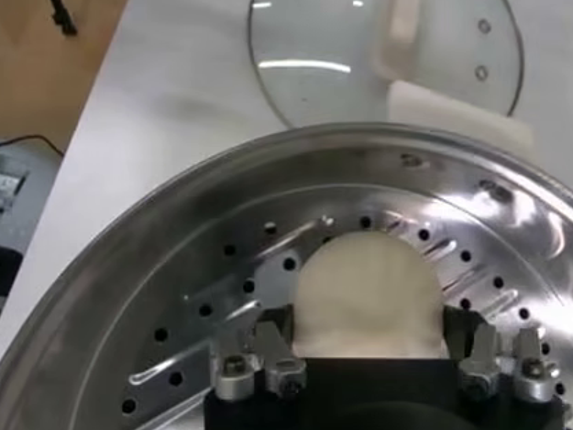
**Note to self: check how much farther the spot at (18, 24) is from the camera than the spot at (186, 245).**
1.011 m

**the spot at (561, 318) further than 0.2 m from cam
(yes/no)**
yes

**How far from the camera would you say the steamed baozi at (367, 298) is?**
0.221 m

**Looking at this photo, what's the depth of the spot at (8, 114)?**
1.193 m

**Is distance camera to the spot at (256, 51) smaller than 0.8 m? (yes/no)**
yes

